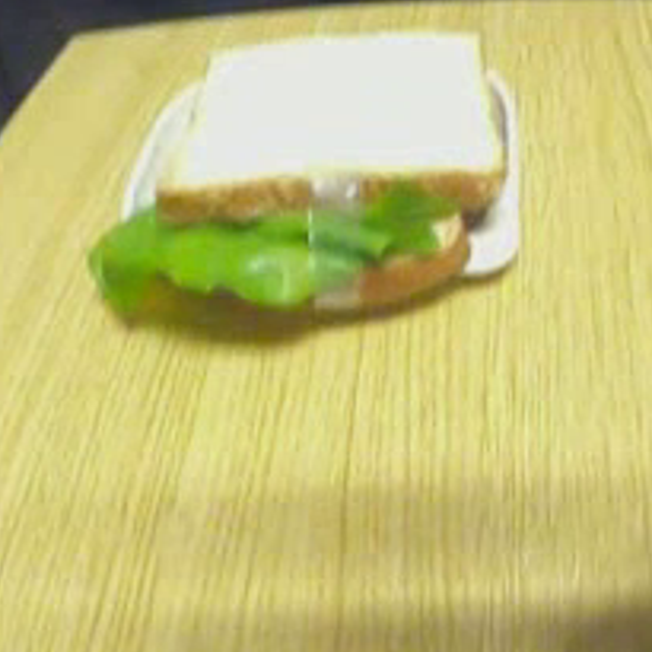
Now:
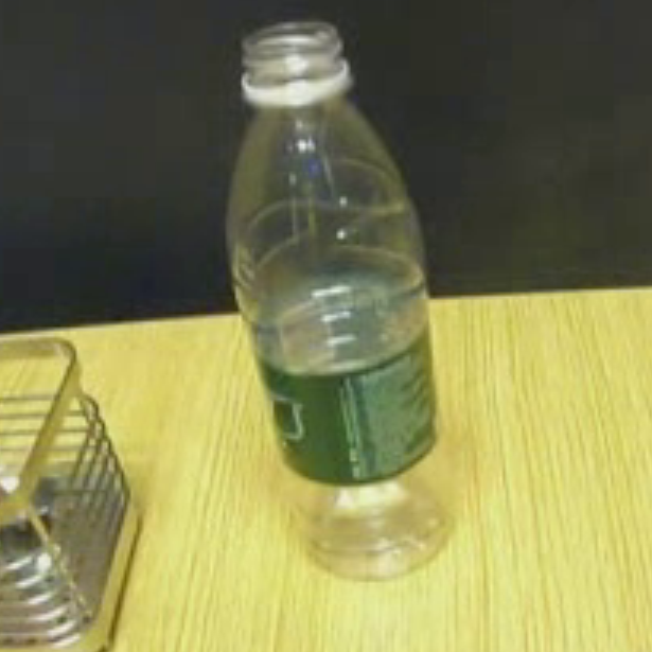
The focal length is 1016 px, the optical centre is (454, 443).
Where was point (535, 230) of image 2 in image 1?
hidden
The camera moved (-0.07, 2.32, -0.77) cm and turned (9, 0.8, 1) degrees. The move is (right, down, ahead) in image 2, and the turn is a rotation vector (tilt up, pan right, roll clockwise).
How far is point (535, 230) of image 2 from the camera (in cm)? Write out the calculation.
Match in image 1: hidden, so can't triangulate
Estimated depth ~ 66.1 cm
